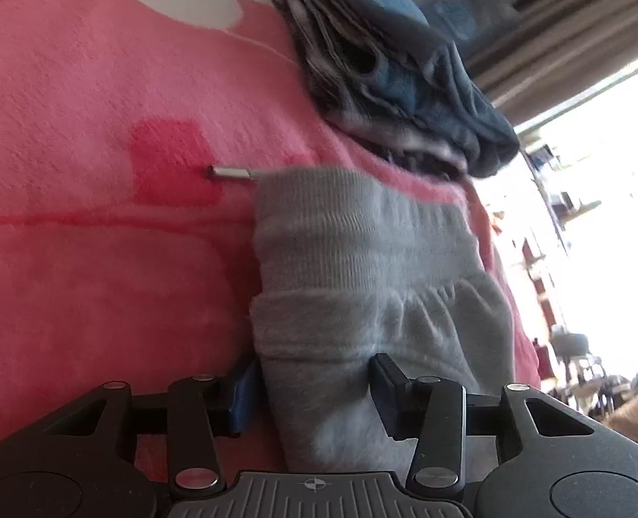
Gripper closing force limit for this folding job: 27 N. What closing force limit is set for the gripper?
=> 27 N
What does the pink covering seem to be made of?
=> It seems to be made of soft, fuzzy fleece or plush fabric.
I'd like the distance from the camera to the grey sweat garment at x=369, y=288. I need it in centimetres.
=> From the lens, the grey sweat garment at x=369, y=288 is about 13.4 cm away.
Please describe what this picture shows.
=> A black two-fingered gripper is over a folded grey garment on a pink blanket, with folded dark blue clothing farther back and a bright, cluttered area to the right.
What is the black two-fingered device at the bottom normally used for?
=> Gripping and picking up objects
